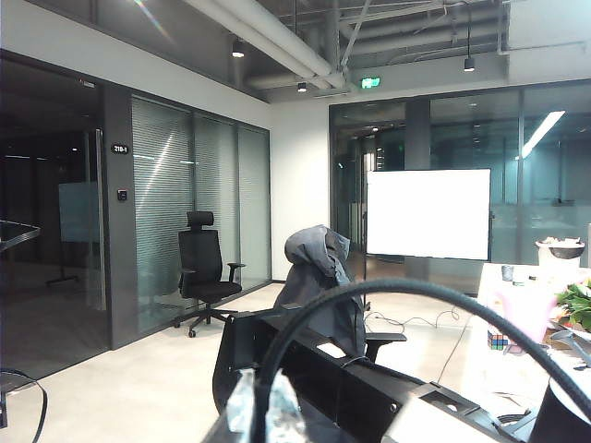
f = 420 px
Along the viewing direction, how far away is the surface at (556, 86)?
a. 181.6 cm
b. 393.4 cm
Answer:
b. 393.4 cm
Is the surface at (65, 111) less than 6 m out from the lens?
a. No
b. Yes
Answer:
b. Yes
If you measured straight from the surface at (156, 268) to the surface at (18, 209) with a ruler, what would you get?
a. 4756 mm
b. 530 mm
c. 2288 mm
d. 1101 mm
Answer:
d. 1101 mm
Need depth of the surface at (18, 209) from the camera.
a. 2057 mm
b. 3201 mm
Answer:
b. 3201 mm
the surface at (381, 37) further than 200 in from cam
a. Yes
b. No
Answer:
b. No
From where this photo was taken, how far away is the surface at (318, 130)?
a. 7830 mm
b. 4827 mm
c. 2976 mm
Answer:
b. 4827 mm
